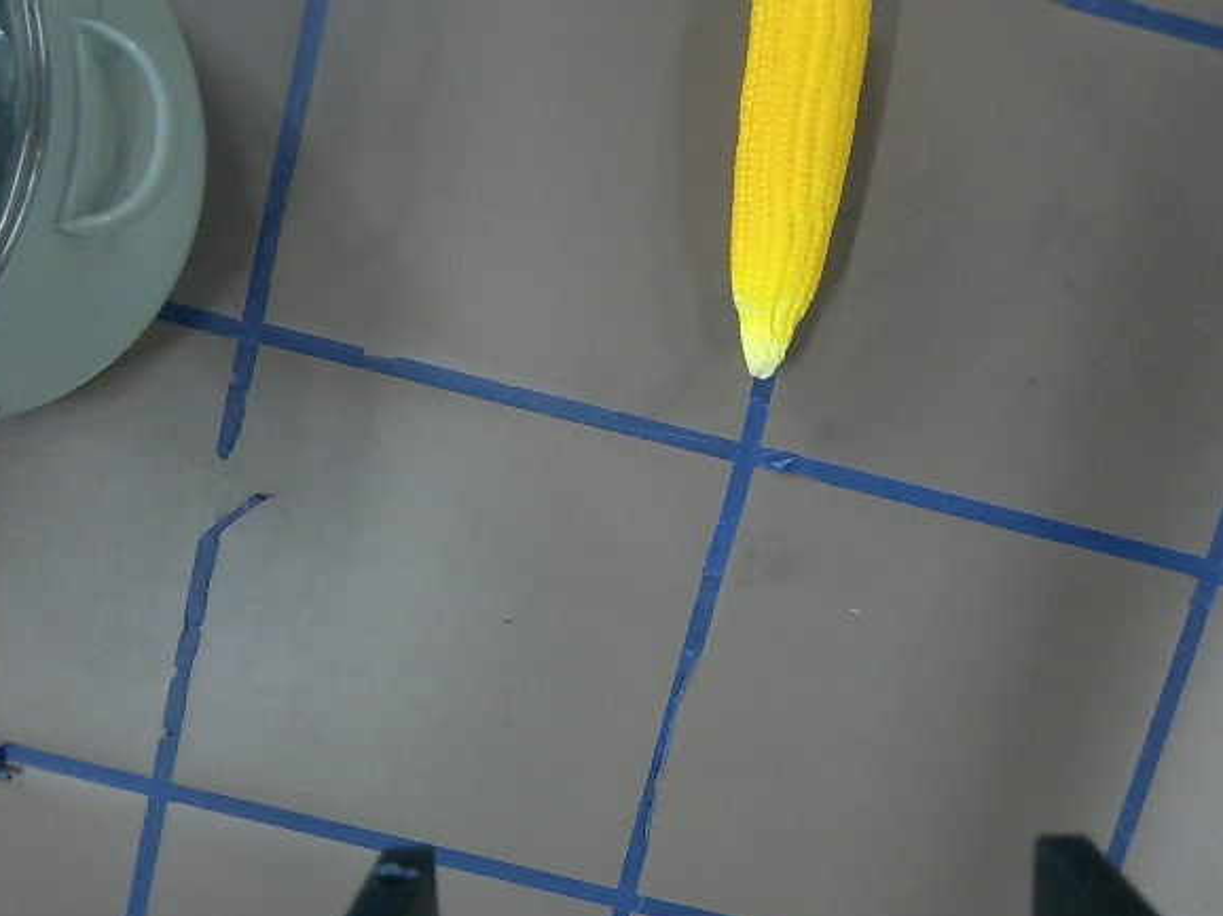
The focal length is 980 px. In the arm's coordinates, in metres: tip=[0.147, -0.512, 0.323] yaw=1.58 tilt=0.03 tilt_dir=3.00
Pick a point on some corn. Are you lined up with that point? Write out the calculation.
Corn: at (809, 43)
Going straight down, the gripper lands at: (683, 583)
Gap right in the image ≈ 0.055 m
Gap up in the image ≈ 0.234 m
Image right, in the arm's axes = (cos(yaw), sin(yaw)) = (cos(1.58), sin(1.58)) = (-0.009, 1.000)
Image up, in the arm's axes = (-sin(yaw), cos(yaw)) = (-1.000, -0.009)
Move = gap right × image right + gap up × image up = 0.055 × (-0.009, 1.000) + 0.234 × (-1.000, -0.009) = (-0.234, 0.053) m
Goal = tip + move = (0.147, -0.512) + (-0.234, 0.053) = (-0.087, -0.459) m
Length of the move = √((-0.234)² + 0.053²) = 0.240 m
Lined up (within 0.02 m)? 0.240 ≥ 0.02, so no
